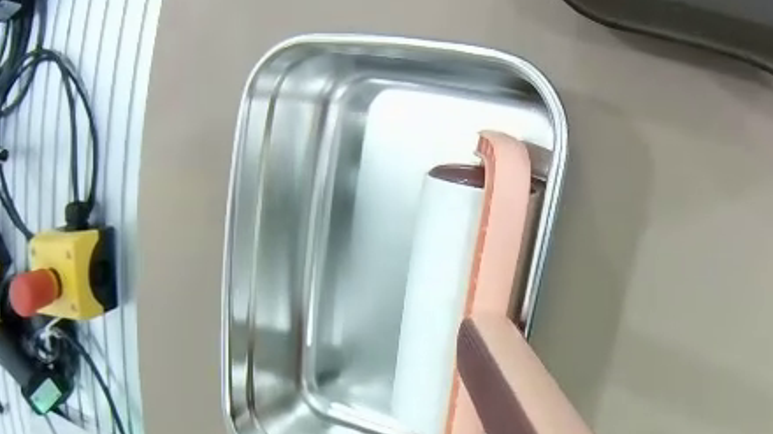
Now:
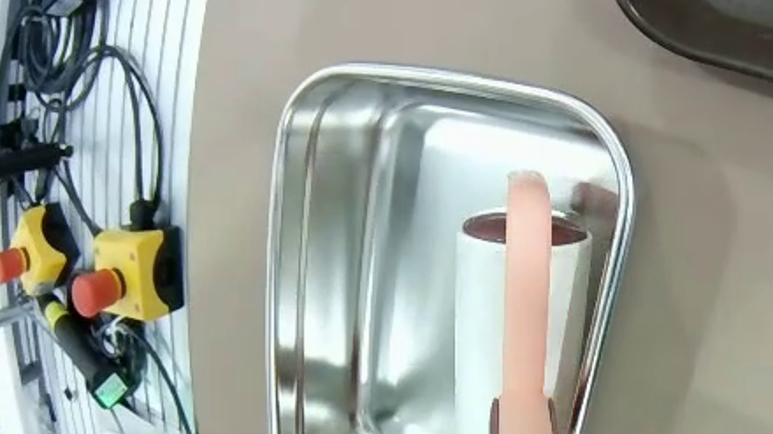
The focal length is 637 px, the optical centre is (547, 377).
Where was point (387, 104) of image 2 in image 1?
[337, 76]
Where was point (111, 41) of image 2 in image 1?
[48, 45]
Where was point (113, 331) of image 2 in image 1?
[47, 335]
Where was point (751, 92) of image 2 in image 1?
[663, 59]
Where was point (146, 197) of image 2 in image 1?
[81, 199]
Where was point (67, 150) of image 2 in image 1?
[2, 153]
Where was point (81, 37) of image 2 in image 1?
[18, 42]
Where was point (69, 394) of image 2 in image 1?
[1, 407]
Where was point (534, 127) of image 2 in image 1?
[470, 95]
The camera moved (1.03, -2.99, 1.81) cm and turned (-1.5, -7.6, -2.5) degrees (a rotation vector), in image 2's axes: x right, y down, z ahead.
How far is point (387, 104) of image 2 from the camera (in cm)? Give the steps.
Same point in image 1: (337, 76)
Lens distortion: too large to triangulate
Estimated depth ≈ 22.6 cm
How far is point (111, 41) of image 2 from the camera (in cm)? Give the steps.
Same point in image 1: (48, 45)
Lens distortion: too large to triangulate
Estimated depth ≈ 46.4 cm
